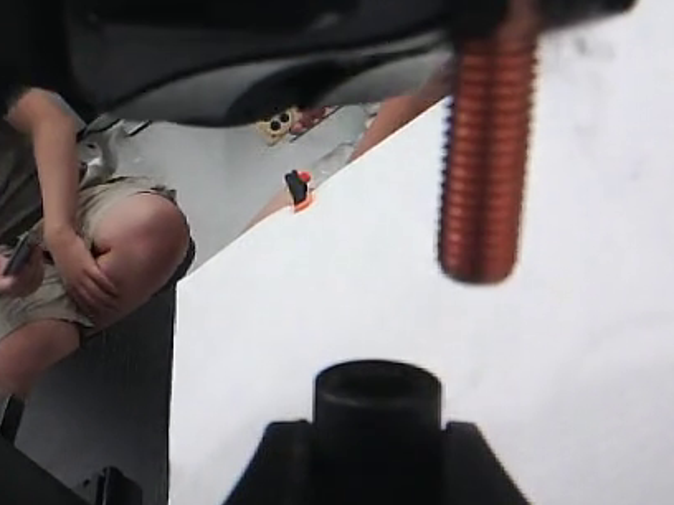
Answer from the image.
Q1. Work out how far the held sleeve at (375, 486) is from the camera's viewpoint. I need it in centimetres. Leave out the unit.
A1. 10.6

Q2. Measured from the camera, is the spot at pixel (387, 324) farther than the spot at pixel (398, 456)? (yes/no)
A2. Yes

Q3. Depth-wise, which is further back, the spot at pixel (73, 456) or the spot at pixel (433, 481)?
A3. spot at pixel (73, 456)

